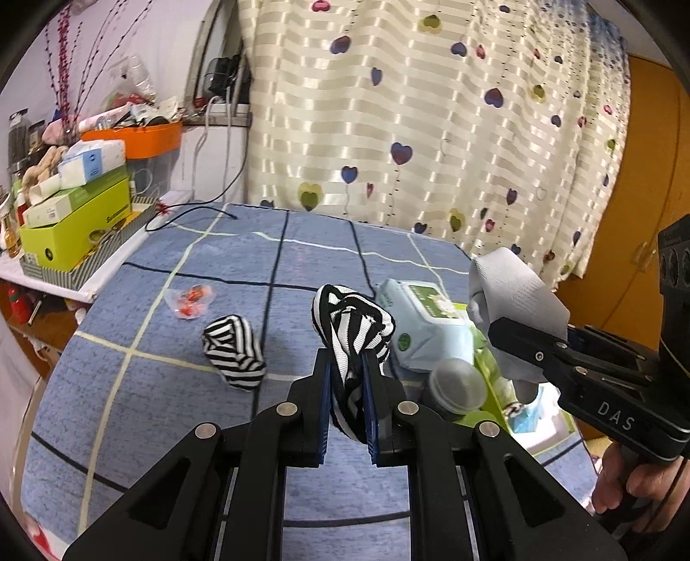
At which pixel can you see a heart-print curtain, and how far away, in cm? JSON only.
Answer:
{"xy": [431, 130], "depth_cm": 59.2}

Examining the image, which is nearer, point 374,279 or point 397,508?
point 397,508

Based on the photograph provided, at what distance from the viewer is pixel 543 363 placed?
10.7 cm

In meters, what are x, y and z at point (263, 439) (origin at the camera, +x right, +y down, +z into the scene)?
(-0.022, 0.042, 0.064)

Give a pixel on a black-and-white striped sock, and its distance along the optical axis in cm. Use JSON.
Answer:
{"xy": [352, 324], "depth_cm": 11.9}

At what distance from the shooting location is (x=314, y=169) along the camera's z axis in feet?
2.013

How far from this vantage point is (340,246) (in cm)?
55.1

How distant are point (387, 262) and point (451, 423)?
1.599 feet

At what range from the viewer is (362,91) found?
502mm

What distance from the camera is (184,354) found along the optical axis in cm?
25.9

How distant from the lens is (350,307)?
0.125m

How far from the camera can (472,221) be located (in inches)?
29.90

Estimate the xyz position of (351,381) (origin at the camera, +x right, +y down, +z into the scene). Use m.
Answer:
(0.004, 0.038, 0.106)

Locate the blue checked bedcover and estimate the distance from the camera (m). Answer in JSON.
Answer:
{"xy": [259, 259], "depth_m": 0.439}

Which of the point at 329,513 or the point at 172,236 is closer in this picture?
the point at 329,513

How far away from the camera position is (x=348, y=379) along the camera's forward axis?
0.346 feet

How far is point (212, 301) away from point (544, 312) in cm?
36.6

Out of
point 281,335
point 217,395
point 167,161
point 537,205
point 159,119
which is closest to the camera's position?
point 217,395

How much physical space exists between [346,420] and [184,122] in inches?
31.10

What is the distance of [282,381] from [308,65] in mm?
675
